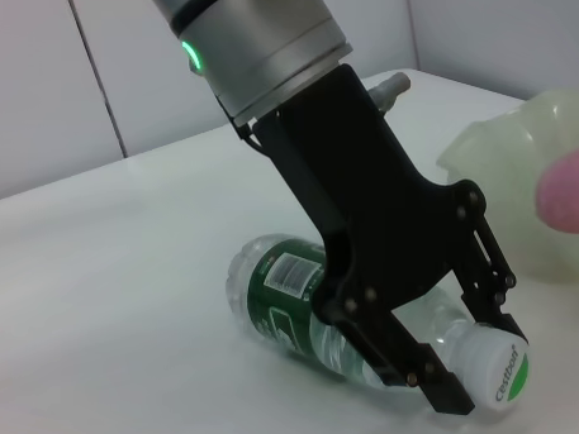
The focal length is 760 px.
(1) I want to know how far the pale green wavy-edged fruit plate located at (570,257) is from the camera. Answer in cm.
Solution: Roughly 40.8 cm.
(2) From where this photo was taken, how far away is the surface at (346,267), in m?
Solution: Approximately 0.293 m.
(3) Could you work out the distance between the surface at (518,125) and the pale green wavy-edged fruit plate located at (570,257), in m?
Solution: ~0.160 m
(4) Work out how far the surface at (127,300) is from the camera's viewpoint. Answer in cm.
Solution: Approximately 53.5 cm.
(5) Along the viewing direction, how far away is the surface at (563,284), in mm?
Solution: It's about 433 mm away.
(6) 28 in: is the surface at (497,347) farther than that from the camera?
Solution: No.
